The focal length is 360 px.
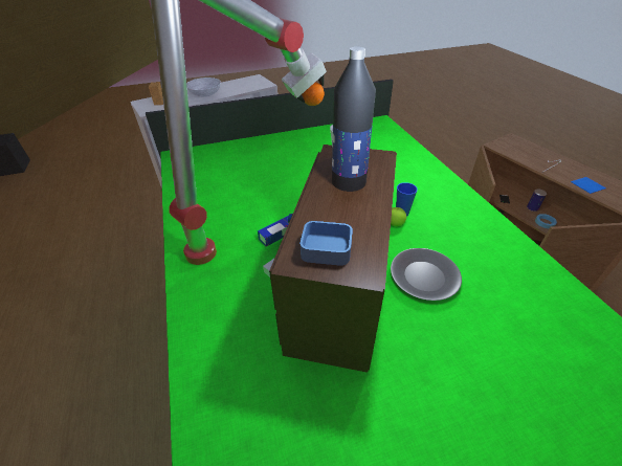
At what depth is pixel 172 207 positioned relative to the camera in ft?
3.333

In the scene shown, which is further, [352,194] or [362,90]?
[352,194]

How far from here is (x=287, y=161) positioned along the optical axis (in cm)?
156.4

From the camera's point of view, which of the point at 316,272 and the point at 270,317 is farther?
the point at 270,317

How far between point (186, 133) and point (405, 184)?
73.9 centimetres

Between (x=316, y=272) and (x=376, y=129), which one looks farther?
(x=376, y=129)

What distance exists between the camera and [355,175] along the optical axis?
84.0 centimetres

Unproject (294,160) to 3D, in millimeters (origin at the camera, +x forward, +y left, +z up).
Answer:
(1570, 72, 319)

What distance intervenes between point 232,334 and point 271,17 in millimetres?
820

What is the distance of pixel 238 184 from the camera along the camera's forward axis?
4.718ft

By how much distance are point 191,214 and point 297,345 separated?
465 mm

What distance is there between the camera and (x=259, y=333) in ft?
3.053

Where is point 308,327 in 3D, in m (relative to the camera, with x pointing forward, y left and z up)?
(0.772, 0.006, -0.205)

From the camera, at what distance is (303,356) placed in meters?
0.863

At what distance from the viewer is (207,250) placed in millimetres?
1111

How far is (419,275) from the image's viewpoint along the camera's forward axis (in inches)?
41.74

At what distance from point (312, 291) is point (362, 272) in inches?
4.06
